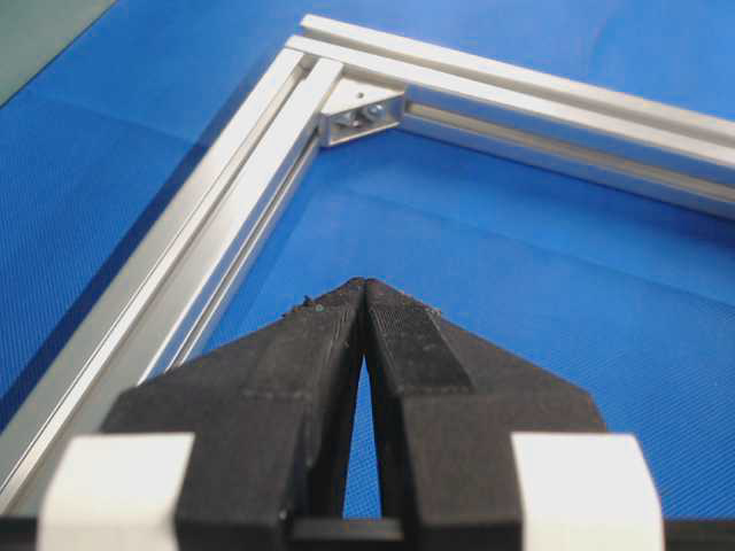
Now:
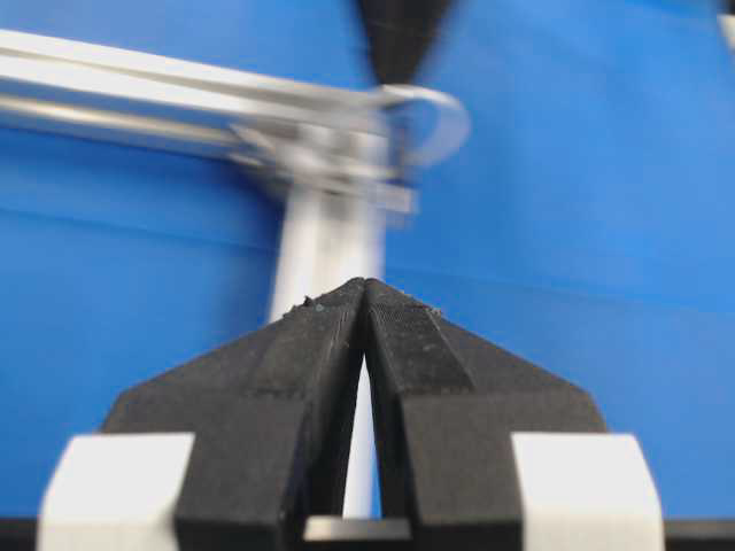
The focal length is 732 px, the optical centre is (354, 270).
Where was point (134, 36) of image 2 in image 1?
[659, 78]
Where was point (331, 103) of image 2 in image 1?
out of view
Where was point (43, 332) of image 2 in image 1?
[633, 380]
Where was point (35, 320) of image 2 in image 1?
[623, 367]
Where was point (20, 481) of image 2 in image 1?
hidden
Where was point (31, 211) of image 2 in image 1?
[598, 252]
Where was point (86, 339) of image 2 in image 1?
[676, 395]
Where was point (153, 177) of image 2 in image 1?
[707, 230]
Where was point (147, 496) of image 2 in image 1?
on the gripper
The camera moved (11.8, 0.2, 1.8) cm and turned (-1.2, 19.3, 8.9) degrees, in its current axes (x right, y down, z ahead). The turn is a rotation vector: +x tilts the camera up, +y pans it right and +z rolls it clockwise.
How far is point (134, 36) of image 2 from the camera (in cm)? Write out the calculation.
Match in image 1: (659, 78)
Lens distortion: small
With the camera's turn undone = (659, 78) rotated by (1.2, -19.3, -8.9) degrees = (367, 52)
Parallax in x = 367 - 134 = 233 px
Pixels from centre = 367 - 354 = 13 px
Depth = (focal length · move right - pixels from centre · move ahead) / parallax = (732 · 11.8 - 13 · 1.8) / 233 = (8637.6 - 23.4) / 233 = 8614.2 / 233 = 37.0 cm
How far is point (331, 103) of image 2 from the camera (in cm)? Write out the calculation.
Match in image 1: out of view, so can't triangulate
Depth by eye ≈ 32.3 cm
